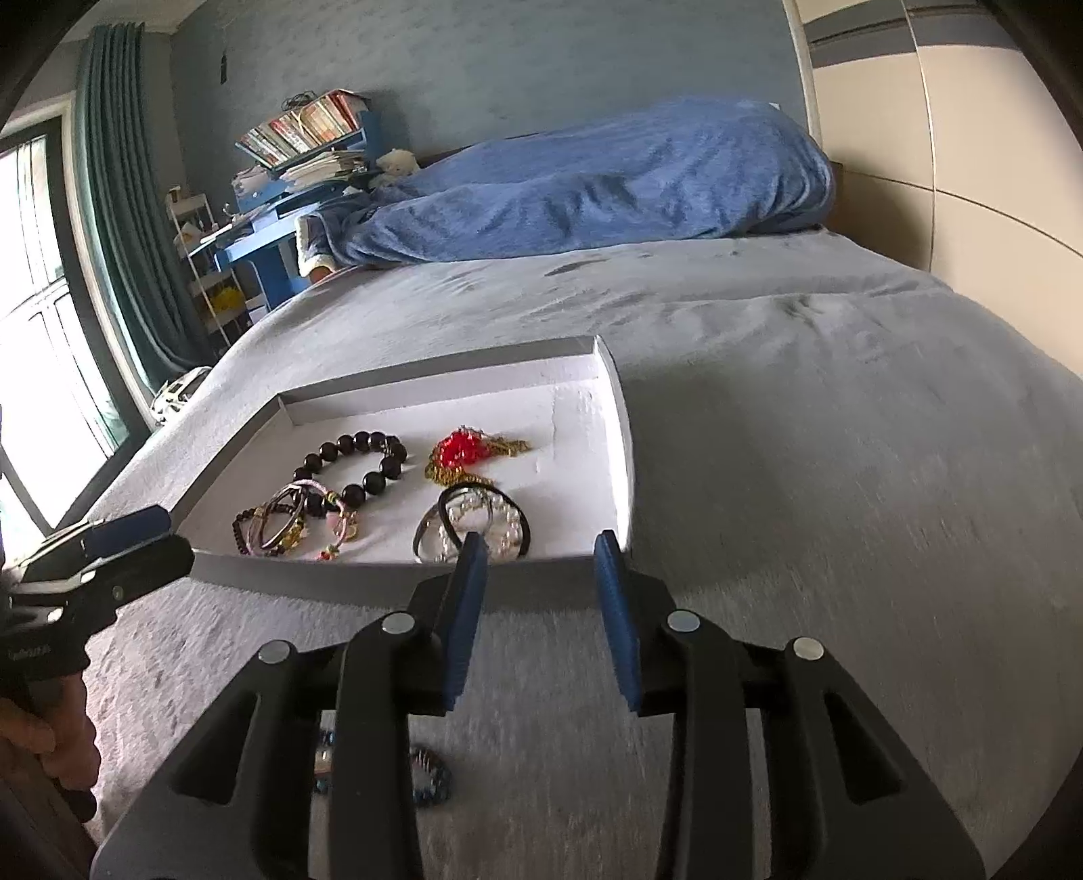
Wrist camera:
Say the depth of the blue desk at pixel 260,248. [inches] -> 51.2in.
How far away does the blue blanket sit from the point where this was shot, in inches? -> 29.0in.
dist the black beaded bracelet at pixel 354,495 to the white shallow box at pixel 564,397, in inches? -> 6.0in.
